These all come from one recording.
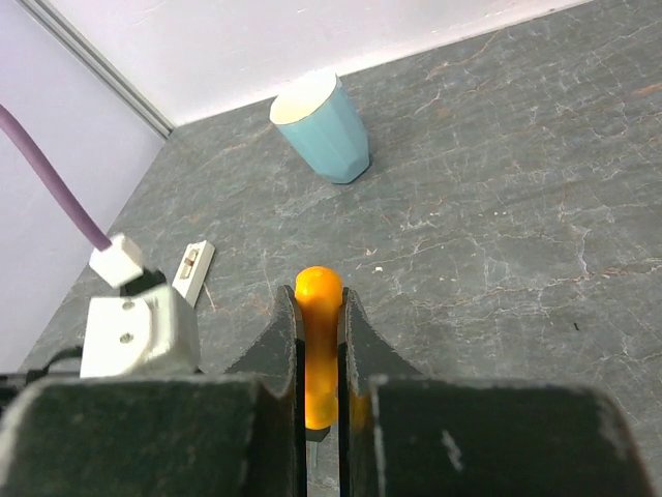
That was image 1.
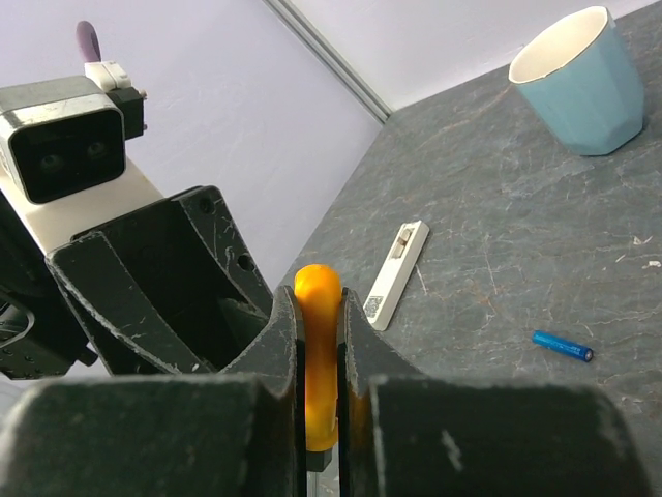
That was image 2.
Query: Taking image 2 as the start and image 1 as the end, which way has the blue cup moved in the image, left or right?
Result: left
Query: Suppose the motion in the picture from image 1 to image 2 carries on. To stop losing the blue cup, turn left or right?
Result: right
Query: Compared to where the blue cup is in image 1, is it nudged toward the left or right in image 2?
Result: right
